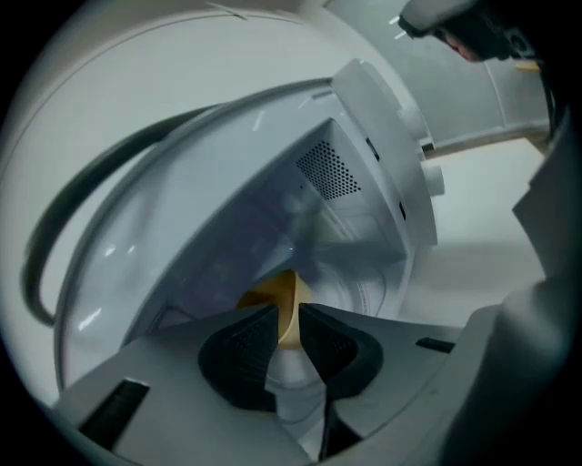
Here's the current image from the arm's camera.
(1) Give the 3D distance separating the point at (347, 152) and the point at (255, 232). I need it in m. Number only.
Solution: 0.230
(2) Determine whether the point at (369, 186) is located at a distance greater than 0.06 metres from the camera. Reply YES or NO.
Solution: YES
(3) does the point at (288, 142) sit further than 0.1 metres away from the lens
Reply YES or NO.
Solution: NO
